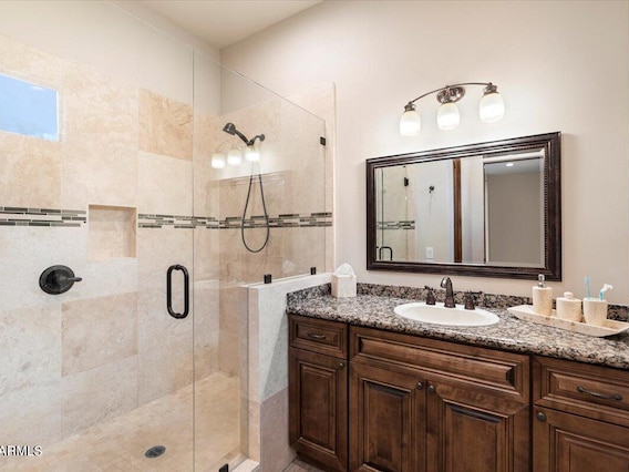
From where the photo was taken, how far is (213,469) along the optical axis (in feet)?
5.89

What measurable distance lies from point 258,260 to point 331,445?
113 centimetres

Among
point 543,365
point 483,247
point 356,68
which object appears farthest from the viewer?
point 356,68

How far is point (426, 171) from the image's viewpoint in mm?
2129

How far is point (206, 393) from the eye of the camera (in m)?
2.09

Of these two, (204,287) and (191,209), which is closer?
(204,287)

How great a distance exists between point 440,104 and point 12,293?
2.72 meters

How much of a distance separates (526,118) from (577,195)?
0.50m

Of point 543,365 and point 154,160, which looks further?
point 154,160

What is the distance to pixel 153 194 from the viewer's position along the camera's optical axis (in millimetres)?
2519

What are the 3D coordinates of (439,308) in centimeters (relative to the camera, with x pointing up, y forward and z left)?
(-42, 190, -73)

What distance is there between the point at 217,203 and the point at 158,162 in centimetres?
82

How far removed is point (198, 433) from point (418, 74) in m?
2.65

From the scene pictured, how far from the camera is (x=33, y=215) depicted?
6.23ft

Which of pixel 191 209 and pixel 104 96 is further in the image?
pixel 191 209

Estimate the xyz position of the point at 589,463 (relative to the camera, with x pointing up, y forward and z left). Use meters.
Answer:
(-0.81, 1.16, -0.98)

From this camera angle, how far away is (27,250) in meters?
1.87

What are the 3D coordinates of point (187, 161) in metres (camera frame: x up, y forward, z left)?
(0.62, 2.74, 1.06)

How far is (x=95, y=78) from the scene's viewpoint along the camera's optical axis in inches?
86.4

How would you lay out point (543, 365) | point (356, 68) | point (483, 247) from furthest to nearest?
point (356, 68) > point (483, 247) > point (543, 365)

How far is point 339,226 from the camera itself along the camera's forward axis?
8.20 feet

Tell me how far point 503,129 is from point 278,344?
181cm

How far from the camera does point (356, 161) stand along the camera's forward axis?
7.93ft
